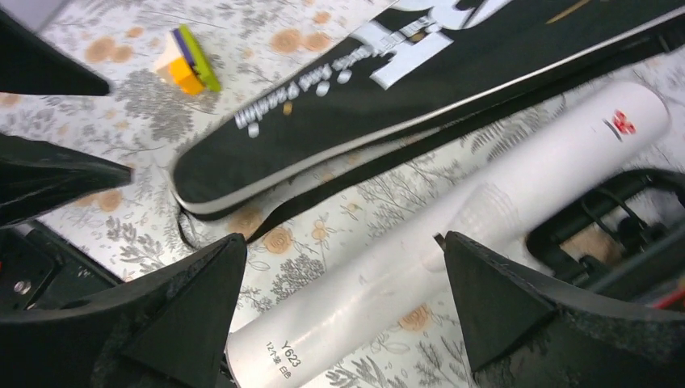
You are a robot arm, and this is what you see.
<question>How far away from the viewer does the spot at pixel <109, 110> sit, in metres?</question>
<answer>About 0.450 m.</answer>
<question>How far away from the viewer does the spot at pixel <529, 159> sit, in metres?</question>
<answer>About 0.275 m.</answer>
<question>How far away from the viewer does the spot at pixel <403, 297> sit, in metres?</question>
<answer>About 0.261 m.</answer>
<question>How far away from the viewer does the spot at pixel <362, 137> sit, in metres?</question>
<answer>About 0.334 m.</answer>
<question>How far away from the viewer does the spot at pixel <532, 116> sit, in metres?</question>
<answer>About 0.352 m.</answer>
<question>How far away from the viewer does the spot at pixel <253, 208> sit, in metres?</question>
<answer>About 0.369 m.</answer>
